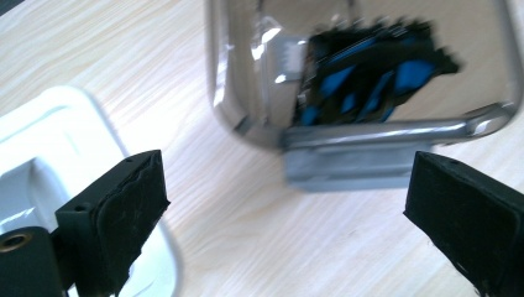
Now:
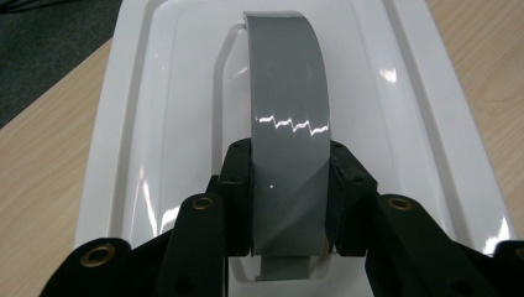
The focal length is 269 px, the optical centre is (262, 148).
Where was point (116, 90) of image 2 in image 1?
out of view
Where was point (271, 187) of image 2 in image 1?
out of view
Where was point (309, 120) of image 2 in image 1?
out of view
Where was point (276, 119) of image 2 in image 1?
out of view
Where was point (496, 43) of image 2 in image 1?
out of view
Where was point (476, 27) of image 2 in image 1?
out of view
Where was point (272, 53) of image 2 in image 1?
out of view
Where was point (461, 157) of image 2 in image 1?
out of view
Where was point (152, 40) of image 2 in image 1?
out of view
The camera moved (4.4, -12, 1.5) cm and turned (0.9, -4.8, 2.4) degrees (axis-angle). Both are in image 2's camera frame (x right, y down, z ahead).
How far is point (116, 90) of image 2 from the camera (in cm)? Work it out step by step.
In image 1: out of view, so can't triangulate
Estimated depth ~ 16.8 cm
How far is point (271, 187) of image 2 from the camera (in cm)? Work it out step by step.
In image 1: out of view, so can't triangulate
Estimated depth ~ 8.8 cm
